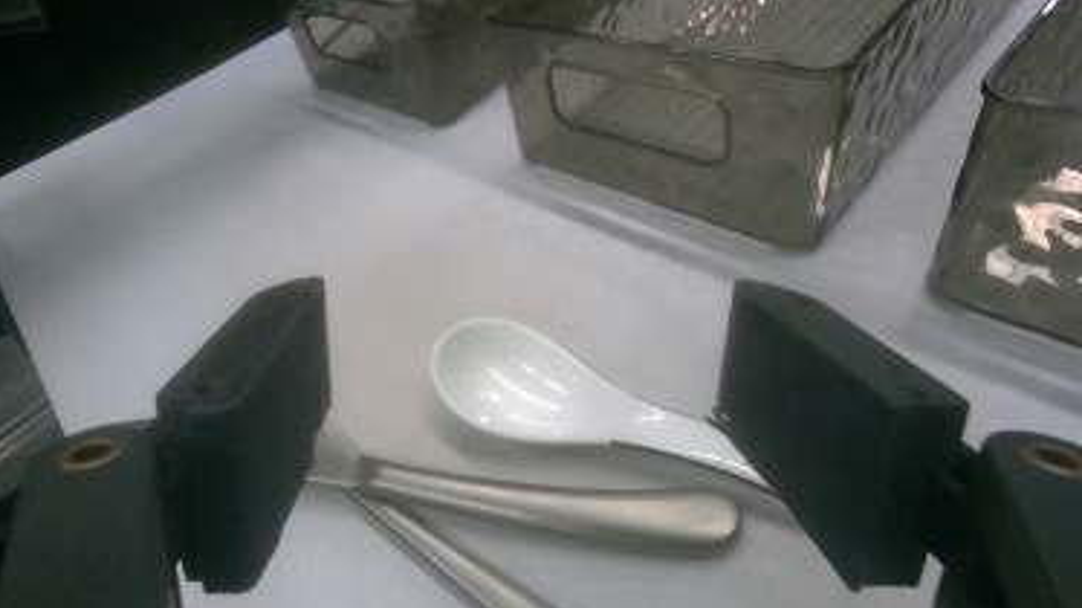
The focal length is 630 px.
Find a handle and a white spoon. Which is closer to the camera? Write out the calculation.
Handle: pixel (684, 522), depth ≈ 17.3 cm
White spoon: pixel (516, 386), depth ≈ 21.1 cm
Comparison: 17.3 < 21.1
Closer to the camera: handle
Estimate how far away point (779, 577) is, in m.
0.16
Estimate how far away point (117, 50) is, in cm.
70.8
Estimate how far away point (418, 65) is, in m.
0.35
